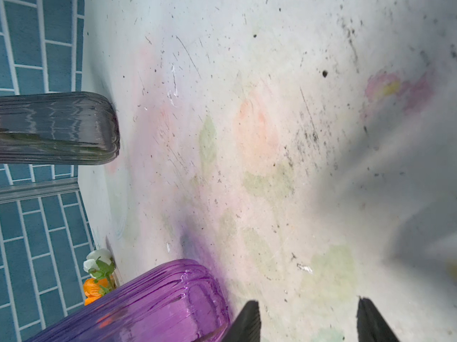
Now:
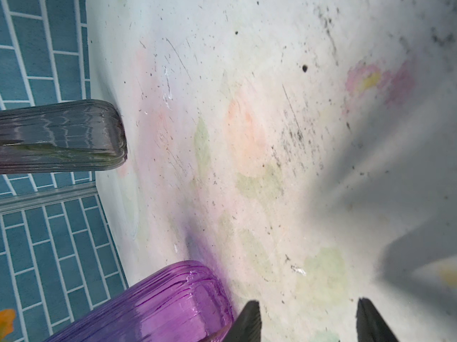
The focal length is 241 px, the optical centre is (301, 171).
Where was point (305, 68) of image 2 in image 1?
[324, 73]
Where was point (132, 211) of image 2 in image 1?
[119, 209]
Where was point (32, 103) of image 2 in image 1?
[17, 92]
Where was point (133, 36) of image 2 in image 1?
[138, 31]
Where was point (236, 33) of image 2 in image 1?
[254, 36]
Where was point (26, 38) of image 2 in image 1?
[18, 25]
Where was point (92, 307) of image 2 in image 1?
[66, 310]
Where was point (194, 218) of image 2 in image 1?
[192, 217]
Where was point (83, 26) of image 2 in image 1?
[80, 18]
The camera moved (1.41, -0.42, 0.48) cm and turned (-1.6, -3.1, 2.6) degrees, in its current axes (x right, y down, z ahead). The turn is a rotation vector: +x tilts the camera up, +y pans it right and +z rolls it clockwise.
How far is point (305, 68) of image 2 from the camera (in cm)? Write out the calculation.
Match in image 1: (324, 73)
Lens distortion: small, but non-square pixels can throw off triangulation
Estimated depth ≈ 11.2 cm
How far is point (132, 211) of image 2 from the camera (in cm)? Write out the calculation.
Match in image 1: (119, 209)
Lens distortion: small
Corrected for the turn = (119, 209) rotated by (1.6, 3.1, -2.6) degrees = (141, 208)
Shift in x = 141 - 132 = 9 px, too small to triangulate
Estimated depth ≈ 45.3 cm
